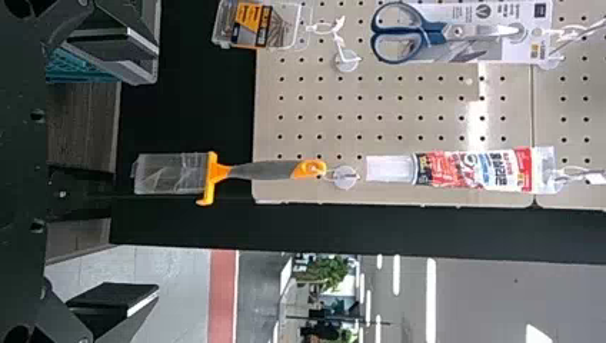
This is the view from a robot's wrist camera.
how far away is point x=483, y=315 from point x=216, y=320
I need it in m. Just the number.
2.43
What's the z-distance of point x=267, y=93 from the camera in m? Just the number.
0.47
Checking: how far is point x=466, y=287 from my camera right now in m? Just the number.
2.93
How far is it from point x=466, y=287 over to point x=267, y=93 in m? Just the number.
3.17
